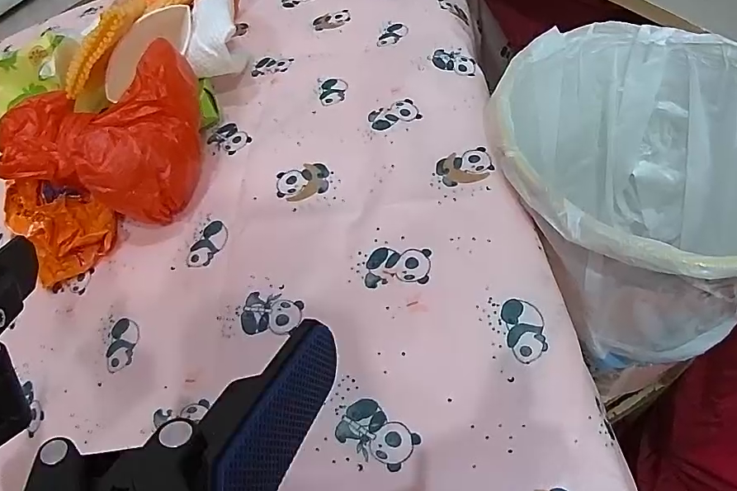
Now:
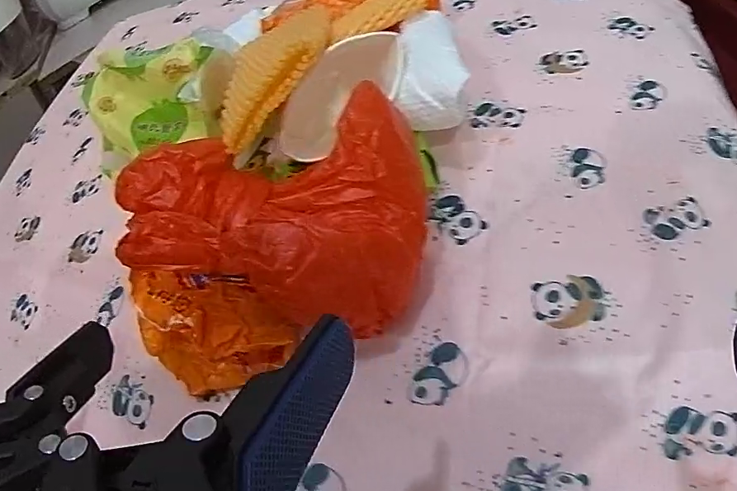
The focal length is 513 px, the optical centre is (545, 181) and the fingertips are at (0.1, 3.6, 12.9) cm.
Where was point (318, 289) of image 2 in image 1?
[119, 176]
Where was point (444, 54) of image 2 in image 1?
[219, 16]
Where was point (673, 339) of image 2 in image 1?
[377, 199]
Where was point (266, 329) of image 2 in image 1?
[93, 226]
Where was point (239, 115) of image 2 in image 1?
[74, 68]
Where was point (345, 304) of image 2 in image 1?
[139, 188]
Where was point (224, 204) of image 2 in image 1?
[64, 130]
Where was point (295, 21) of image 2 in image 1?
[120, 9]
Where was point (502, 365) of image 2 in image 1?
[250, 231]
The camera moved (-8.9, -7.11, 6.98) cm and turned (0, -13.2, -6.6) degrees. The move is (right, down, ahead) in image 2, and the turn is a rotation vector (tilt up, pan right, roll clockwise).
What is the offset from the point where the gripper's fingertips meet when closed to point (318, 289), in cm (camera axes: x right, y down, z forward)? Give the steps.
Match in image 1: (119, 176)
Lens distortion: too large to triangulate
Depth by eye ≈ 18.8 cm
Right of the camera ≈ -9.1 cm
Down from the camera ≈ 4.3 cm
Offset = (right, down, depth) − fingertips = (-9.1, 4.3, 18.8) − (0.1, 3.6, 12.9) = (-9.2, 0.7, 5.9) cm
Between the fingers? no
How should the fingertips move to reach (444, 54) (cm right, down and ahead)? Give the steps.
Match in image 1: (219, 16)
Lens distortion: too large to triangulate
Depth by eye ≈ 27.6 cm
Right of the camera ≈ -5.7 cm
Down from the camera ≈ -7.1 cm
Offset = (right, down, depth) − fingertips = (-5.7, -7.1, 27.6) − (0.1, 3.6, 12.9) = (-5.8, -10.7, 14.7) cm
Between the fingers? no
